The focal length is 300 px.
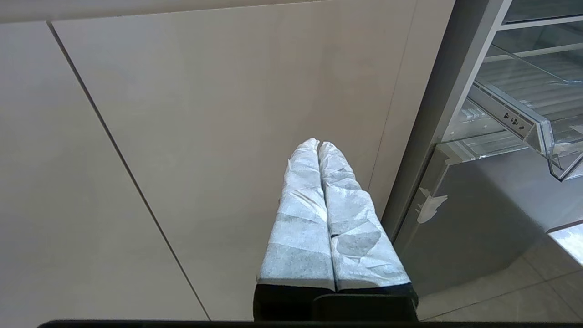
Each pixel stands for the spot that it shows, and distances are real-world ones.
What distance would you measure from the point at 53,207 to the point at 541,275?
1456 mm

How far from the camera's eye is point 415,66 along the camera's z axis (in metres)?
0.41

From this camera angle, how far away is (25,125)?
32.7 centimetres

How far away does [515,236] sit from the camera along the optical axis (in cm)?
82.6

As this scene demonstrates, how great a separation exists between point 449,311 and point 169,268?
3.021ft

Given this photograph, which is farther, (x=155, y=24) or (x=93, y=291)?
(x=93, y=291)

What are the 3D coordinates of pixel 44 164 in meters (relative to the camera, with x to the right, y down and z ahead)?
(-0.310, -0.004, 0.366)

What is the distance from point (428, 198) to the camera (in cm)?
53.7

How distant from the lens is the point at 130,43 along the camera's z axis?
297 millimetres

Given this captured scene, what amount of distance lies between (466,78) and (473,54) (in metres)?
0.04

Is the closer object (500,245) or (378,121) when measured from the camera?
(378,121)

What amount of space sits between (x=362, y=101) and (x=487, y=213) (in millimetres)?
443

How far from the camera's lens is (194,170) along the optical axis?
43.6cm

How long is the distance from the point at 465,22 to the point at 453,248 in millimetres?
558

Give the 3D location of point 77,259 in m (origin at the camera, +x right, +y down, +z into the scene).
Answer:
(-0.376, 0.160, 0.511)

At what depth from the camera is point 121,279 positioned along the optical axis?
585 millimetres

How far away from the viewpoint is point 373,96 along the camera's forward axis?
42.9 centimetres

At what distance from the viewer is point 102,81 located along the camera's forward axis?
1.034 ft

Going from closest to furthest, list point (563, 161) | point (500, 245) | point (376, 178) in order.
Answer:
point (563, 161), point (376, 178), point (500, 245)

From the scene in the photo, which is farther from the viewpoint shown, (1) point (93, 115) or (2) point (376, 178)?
(2) point (376, 178)

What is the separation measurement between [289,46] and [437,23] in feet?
0.65

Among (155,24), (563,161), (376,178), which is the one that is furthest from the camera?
(376,178)

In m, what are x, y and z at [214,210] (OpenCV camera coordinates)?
(-0.134, 0.073, 0.509)
